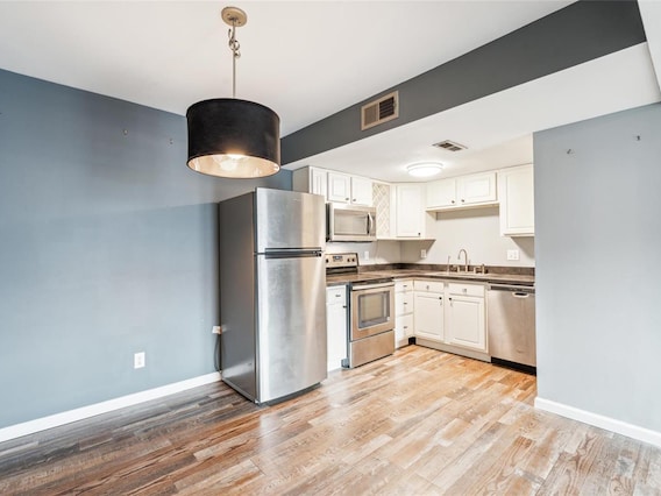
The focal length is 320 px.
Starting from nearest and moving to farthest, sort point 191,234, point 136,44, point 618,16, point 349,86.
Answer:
point 618,16, point 136,44, point 349,86, point 191,234

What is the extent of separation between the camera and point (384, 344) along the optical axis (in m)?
3.80

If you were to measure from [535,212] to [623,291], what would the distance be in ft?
2.54

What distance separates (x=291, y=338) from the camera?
9.14ft

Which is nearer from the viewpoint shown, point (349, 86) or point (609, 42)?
point (609, 42)

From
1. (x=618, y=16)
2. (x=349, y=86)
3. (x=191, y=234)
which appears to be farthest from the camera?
(x=191, y=234)

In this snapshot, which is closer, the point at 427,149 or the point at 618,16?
the point at 618,16

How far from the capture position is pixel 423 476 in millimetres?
1831

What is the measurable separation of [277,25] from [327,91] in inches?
32.5

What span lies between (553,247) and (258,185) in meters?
2.77

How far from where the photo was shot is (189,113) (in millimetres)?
1533

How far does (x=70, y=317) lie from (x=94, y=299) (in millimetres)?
193

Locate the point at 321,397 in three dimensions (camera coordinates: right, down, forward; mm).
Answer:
(-81, 1302, 2806)

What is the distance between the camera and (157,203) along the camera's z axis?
281 cm

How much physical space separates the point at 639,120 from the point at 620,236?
0.77 meters

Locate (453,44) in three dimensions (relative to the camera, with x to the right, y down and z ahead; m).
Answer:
(0.76, -1.26, 2.04)

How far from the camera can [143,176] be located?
2.75 metres

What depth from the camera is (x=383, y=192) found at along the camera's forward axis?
4.54 m

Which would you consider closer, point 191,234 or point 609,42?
point 609,42

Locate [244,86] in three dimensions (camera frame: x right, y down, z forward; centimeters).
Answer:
(-67, -126, 249)

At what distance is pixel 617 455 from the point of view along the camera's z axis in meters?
2.05

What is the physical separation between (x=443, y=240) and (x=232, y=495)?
404cm

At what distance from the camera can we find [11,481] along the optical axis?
173 centimetres
